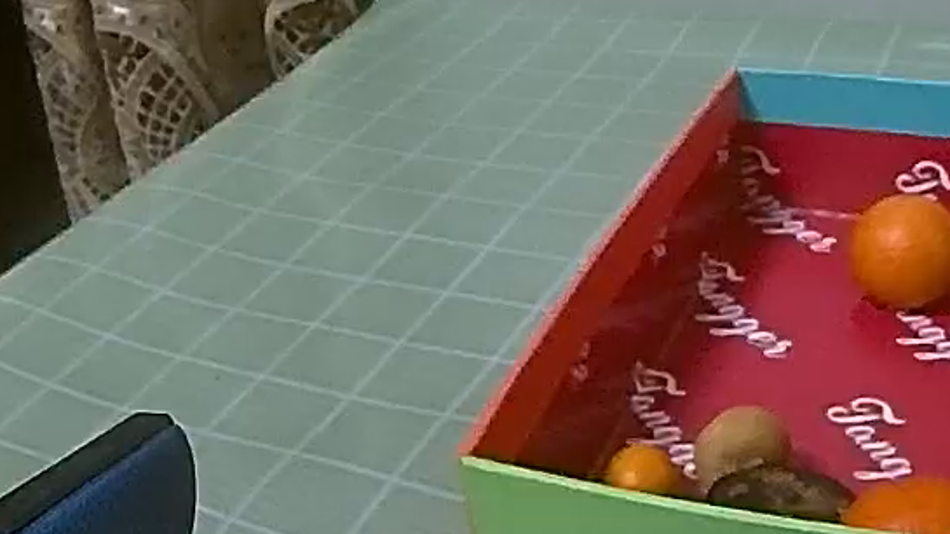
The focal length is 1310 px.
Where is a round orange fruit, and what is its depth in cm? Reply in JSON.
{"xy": [902, 243], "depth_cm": 42.0}
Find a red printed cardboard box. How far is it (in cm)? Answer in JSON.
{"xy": [717, 297], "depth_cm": 45.2}
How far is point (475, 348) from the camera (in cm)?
43.8
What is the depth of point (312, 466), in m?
0.382
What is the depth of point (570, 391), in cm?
35.2
